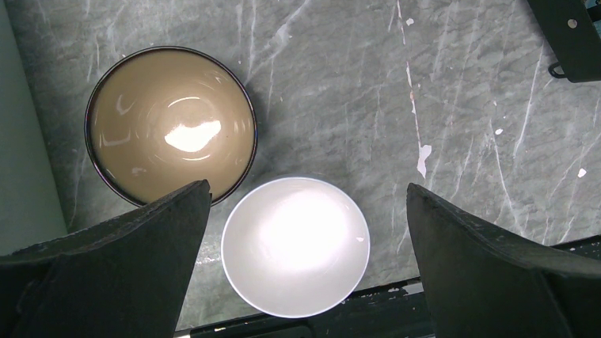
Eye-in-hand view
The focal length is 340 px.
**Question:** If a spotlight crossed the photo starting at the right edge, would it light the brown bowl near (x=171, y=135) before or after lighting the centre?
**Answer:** after

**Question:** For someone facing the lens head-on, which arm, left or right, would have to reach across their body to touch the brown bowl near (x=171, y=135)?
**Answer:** left

